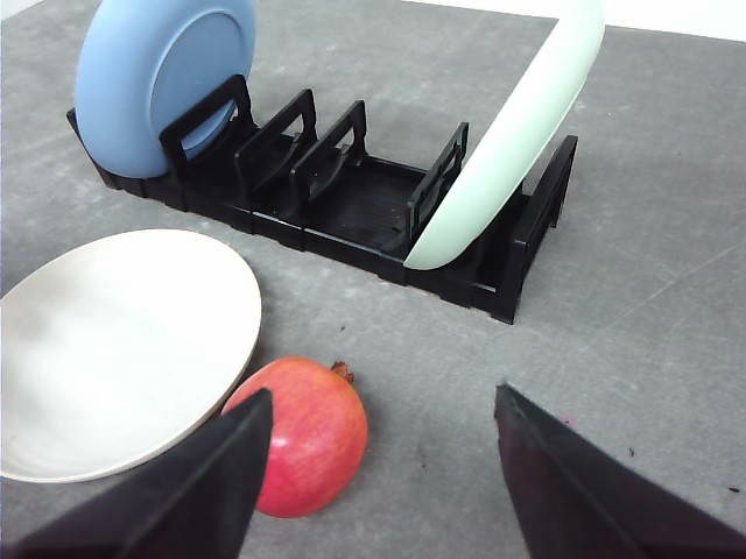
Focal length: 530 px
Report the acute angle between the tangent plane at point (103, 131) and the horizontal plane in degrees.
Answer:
Approximately 81°.
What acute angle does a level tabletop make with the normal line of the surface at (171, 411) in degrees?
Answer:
Approximately 83°.
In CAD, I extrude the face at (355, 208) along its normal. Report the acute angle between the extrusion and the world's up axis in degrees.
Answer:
Approximately 0°.
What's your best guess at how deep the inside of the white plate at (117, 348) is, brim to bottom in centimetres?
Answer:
Approximately 2.3 cm.
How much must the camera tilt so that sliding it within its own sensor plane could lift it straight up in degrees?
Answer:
Approximately 49°.
